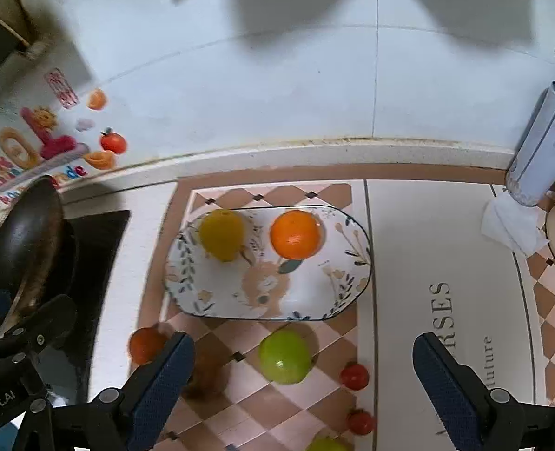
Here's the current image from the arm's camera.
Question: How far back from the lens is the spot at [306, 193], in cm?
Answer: Maybe 43.9 cm.

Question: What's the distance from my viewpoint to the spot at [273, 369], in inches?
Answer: It's 10.6 in away.

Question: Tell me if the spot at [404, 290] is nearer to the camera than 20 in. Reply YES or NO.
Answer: YES

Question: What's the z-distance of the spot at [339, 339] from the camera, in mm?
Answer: Maybe 314 mm.

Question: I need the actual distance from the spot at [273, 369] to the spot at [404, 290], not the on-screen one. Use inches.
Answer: approx 7.4 in

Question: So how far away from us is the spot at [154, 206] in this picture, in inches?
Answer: Estimated at 19.5 in.

